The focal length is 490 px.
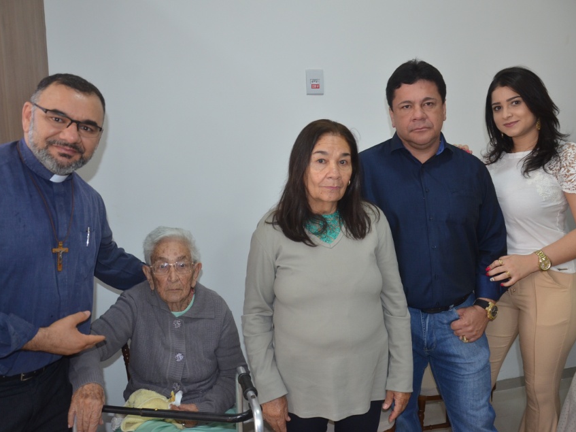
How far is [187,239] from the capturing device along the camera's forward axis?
209cm

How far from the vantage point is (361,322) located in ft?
5.23

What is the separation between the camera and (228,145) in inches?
101

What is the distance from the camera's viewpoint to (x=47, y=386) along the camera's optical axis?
155 centimetres

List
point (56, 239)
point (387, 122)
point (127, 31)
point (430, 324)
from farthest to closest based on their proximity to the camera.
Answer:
point (387, 122), point (127, 31), point (430, 324), point (56, 239)

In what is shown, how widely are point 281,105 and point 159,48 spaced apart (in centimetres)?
68

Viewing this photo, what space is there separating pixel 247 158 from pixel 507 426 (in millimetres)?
2075

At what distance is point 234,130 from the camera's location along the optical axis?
2.56 metres

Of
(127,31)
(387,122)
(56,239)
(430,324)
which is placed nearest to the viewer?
(56,239)

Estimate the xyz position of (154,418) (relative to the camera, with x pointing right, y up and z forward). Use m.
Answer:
(-0.51, -0.77, 1.84)

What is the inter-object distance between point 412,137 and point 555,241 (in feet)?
2.52

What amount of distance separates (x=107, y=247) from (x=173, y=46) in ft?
3.57

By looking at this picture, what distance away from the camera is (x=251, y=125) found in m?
2.59

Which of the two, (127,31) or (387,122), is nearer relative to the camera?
(127,31)

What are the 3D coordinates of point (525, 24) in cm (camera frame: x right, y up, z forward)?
(142, 114, 297)

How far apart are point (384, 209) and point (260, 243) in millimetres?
518

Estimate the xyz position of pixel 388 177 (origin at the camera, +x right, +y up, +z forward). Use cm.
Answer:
(38, 15, 187)

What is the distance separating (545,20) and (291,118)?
1.71m

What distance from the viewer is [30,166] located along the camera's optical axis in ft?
4.93

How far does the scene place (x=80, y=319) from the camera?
1502 mm

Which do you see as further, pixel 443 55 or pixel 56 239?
pixel 443 55

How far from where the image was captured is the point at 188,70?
2.46 m

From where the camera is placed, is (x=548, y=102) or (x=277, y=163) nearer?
(x=548, y=102)
